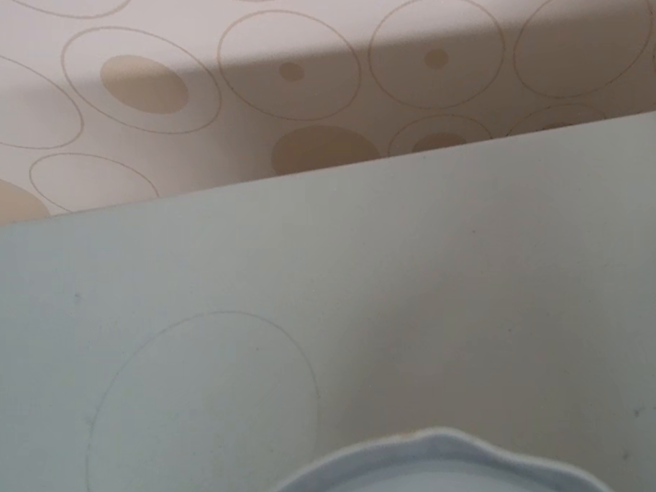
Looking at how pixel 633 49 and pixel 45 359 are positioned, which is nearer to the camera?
pixel 45 359

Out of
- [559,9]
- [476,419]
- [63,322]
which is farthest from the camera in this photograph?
[559,9]

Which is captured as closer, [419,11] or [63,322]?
[63,322]

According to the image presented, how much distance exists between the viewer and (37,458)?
144 mm

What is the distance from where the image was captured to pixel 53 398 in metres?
0.151

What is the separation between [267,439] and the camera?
0.131 m

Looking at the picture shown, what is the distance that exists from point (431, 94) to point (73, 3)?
9.66 inches

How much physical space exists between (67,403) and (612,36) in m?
0.381

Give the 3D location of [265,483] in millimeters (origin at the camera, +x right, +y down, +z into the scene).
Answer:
(-14, 55, 126)

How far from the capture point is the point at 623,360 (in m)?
0.113

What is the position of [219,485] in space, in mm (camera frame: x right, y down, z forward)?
(-25, 56, 129)

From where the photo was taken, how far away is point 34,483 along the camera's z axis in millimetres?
142

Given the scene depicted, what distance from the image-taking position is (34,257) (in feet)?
0.566

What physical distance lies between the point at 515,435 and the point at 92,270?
0.131 m

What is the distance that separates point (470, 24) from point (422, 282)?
0.263 meters

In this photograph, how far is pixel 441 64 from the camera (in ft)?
1.206

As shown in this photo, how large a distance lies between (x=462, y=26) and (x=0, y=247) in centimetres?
29.1

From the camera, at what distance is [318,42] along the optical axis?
363 mm

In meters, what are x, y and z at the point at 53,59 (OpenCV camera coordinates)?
(-0.183, -0.121, 0.398)

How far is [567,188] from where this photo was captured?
0.452 feet

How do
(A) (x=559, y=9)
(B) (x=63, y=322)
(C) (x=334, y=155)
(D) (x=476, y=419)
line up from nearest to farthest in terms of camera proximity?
1. (D) (x=476, y=419)
2. (B) (x=63, y=322)
3. (A) (x=559, y=9)
4. (C) (x=334, y=155)

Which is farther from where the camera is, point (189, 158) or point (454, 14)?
point (189, 158)

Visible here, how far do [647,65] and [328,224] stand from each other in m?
0.345
